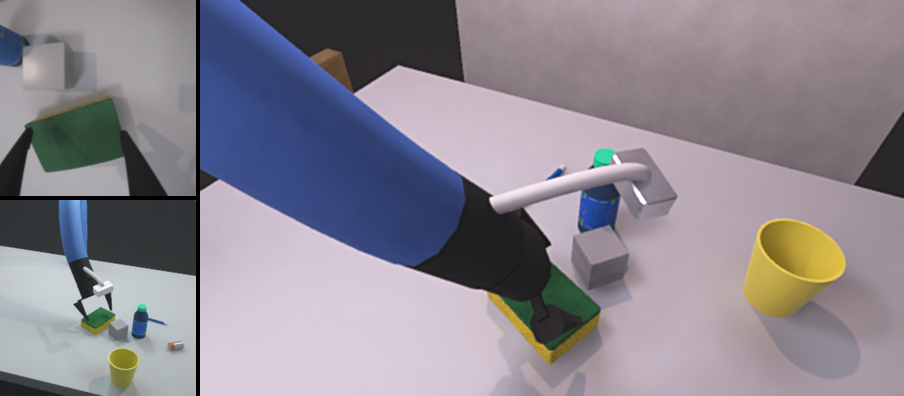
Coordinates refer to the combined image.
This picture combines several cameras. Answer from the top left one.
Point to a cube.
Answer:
(48, 66)

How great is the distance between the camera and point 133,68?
181 millimetres

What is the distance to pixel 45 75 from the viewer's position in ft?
0.449

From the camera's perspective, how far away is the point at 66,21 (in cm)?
17.6

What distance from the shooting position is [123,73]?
182 millimetres

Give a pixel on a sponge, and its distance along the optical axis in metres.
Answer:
(77, 136), 0.157 metres

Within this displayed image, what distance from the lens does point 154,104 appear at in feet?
0.611

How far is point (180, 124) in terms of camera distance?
18.8cm

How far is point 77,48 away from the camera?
0.180m

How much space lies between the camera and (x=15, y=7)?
0.173 m
